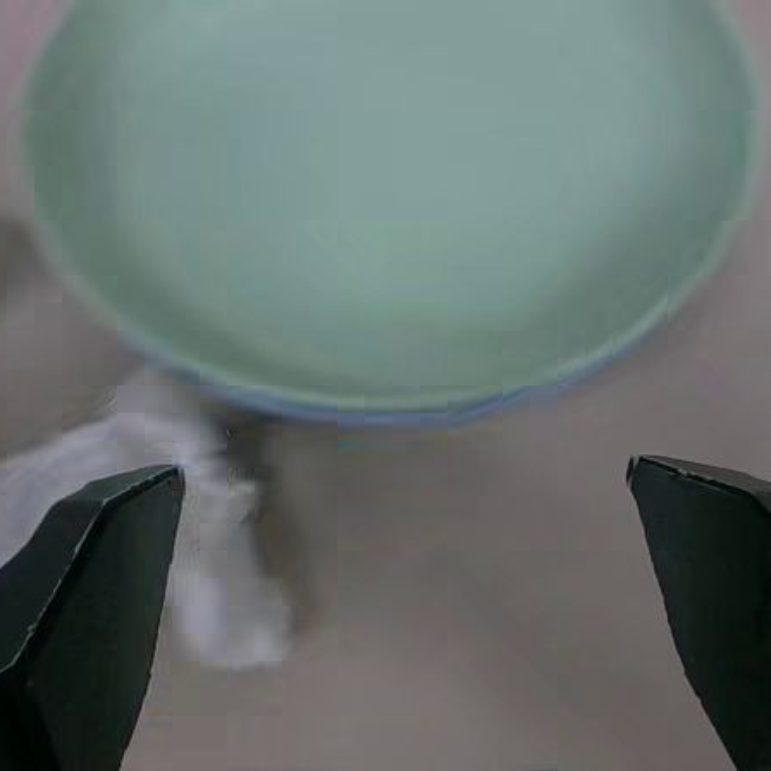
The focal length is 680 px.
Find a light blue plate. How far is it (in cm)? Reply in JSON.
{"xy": [355, 410], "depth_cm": 14.2}
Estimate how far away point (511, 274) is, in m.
0.18
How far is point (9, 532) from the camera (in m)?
0.16
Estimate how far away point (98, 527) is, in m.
0.07
